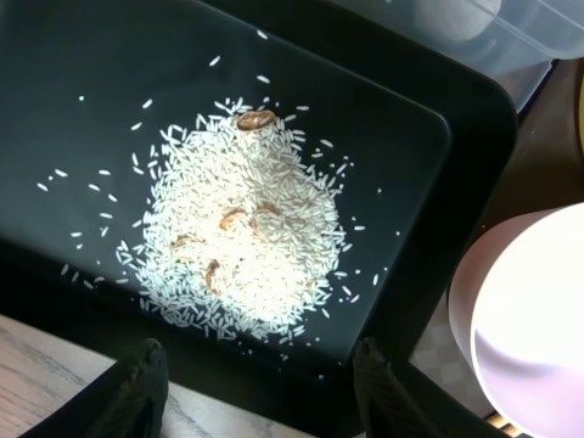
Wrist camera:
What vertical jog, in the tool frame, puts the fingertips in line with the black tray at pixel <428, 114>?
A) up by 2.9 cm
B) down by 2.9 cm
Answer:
A)
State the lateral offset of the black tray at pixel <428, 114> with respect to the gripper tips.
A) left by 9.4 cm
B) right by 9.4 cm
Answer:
B)
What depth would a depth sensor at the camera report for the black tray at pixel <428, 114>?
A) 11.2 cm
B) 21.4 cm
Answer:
B)
